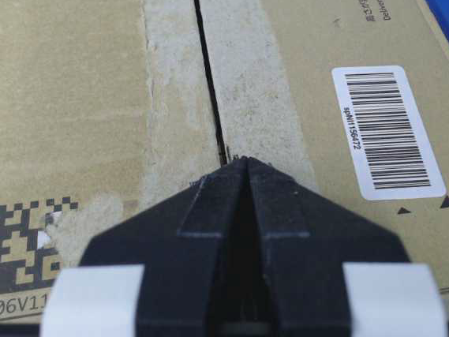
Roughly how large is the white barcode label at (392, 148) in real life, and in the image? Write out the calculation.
Physical size ≈ 4.9 cm
Edge pixels: (372, 66), (405, 198)
Apparent size = √((405 − 372)² + (198 − 66)²) = 136 px
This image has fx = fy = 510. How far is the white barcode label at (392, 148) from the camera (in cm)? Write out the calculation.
Distance = focal length × physical size / apparent size = 510 × 4.9 / 136 = 18.4 cm
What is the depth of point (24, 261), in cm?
14.3
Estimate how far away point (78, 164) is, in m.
0.161
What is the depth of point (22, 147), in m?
0.163
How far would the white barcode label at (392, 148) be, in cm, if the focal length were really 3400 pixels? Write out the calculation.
Distance = focal length × physical size / apparent size = 3400 × 4.9 / 136 = 122.5 cm
